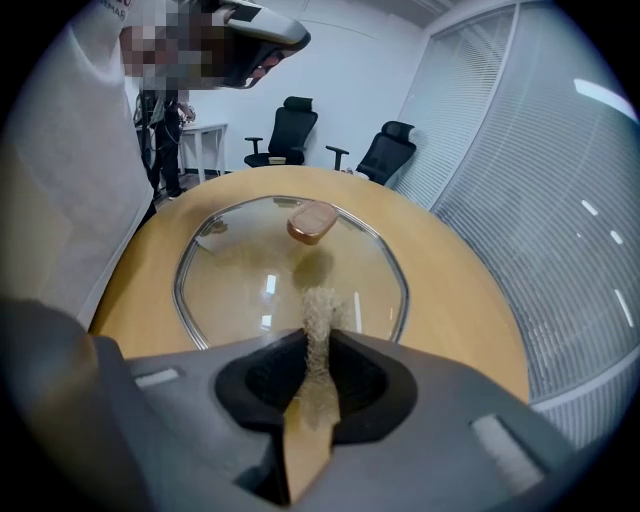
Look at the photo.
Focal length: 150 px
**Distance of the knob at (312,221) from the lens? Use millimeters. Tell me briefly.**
Relative to the camera, the knob at (312,221) sits at a depth of 144 mm.

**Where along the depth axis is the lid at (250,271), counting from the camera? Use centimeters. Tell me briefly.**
The camera sees the lid at (250,271) at a depth of 17.0 cm.

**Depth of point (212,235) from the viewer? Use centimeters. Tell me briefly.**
Point (212,235) is at a depth of 18.6 cm.

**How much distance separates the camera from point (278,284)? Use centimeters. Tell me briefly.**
Point (278,284) lies at roughly 17.0 cm from the camera.

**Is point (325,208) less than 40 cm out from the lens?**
yes

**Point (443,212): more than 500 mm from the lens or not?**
yes

